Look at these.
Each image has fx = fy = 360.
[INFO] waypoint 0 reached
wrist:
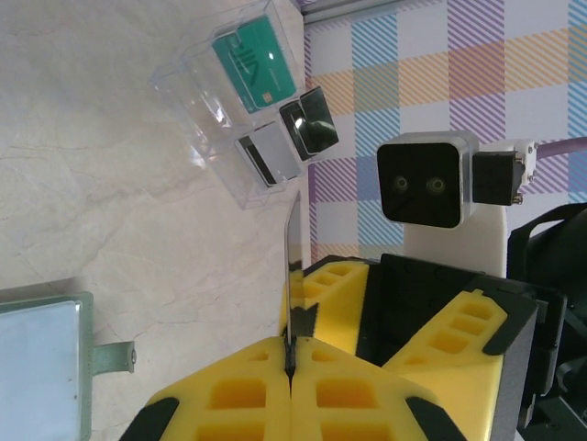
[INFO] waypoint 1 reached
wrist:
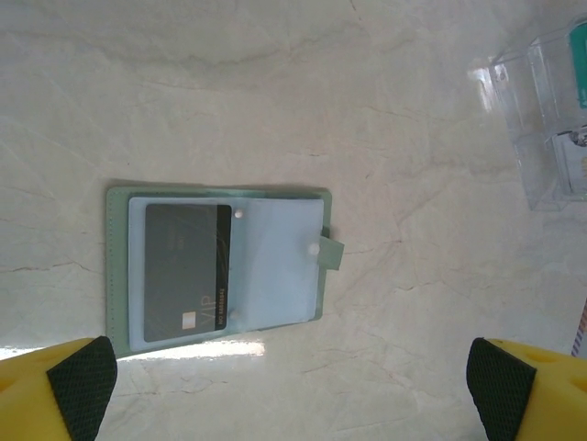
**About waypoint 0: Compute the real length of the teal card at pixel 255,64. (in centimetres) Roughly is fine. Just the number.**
8

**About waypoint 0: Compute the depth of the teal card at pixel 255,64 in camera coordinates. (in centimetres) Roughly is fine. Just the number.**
36

